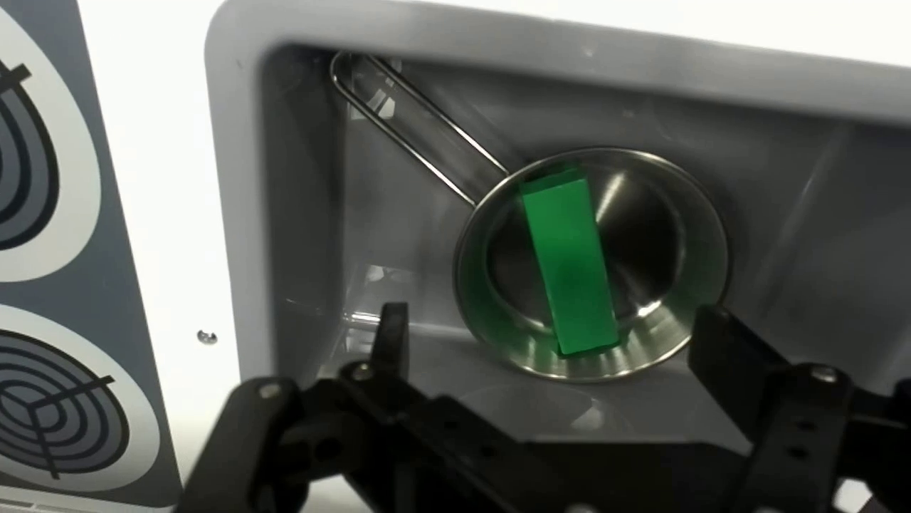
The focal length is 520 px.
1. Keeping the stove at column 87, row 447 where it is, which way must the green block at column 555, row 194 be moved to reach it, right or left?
left
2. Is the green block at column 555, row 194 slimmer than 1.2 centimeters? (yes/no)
no
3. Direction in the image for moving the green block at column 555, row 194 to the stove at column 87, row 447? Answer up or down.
down
